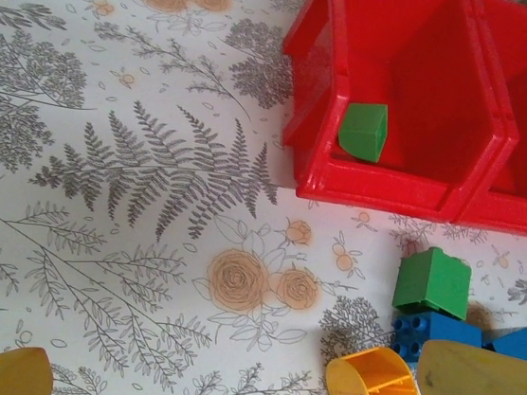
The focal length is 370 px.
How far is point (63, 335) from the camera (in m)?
0.196
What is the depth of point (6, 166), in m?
0.217
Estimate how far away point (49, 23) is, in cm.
25.8
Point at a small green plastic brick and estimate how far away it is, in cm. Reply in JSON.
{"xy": [363, 132], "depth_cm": 27.0}
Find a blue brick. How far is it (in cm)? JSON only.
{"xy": [414, 329], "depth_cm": 23.0}
